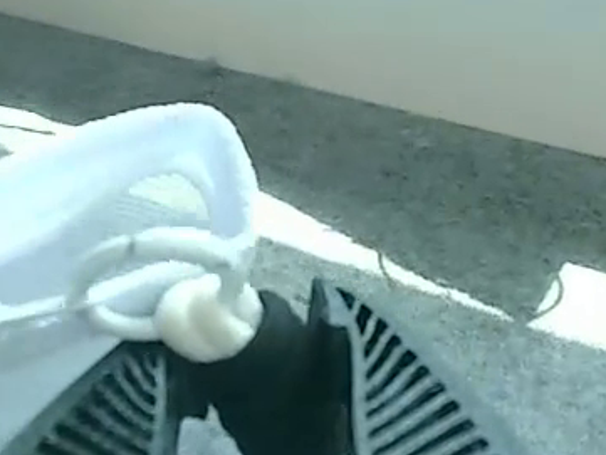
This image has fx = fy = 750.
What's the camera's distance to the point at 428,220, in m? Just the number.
0.375
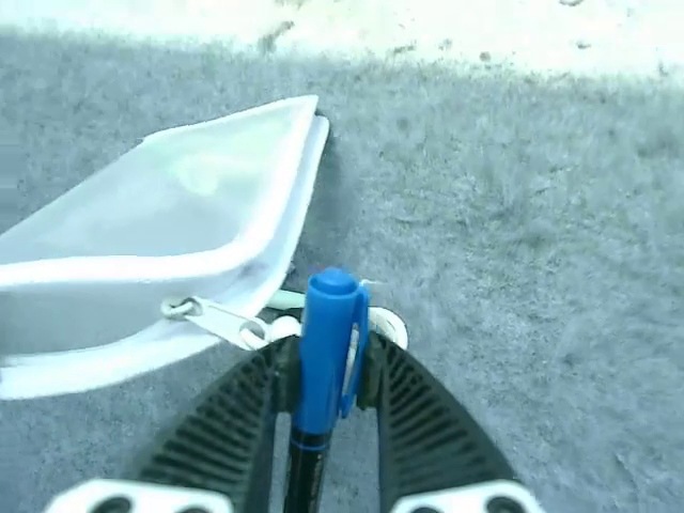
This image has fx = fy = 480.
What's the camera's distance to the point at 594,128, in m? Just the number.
0.262
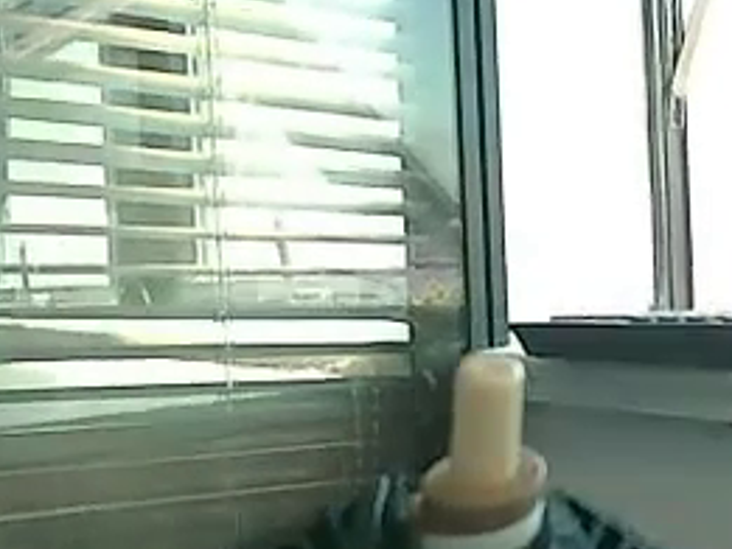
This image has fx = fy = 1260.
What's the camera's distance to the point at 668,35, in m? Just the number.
0.910
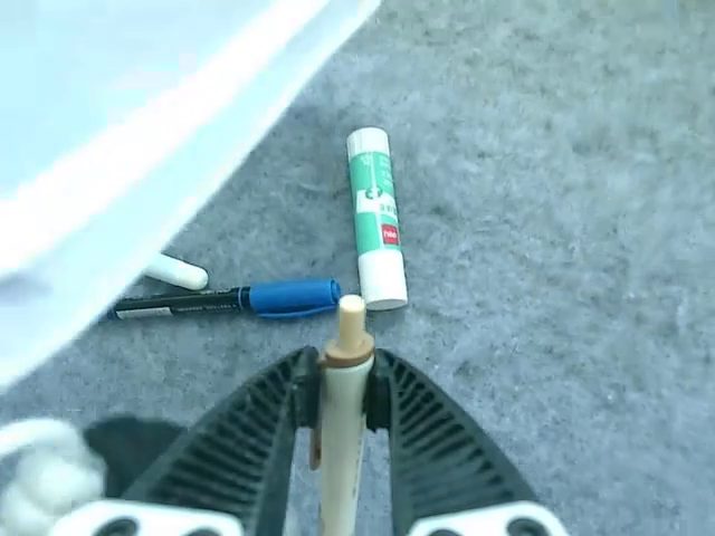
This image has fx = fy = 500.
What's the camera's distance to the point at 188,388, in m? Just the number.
0.239
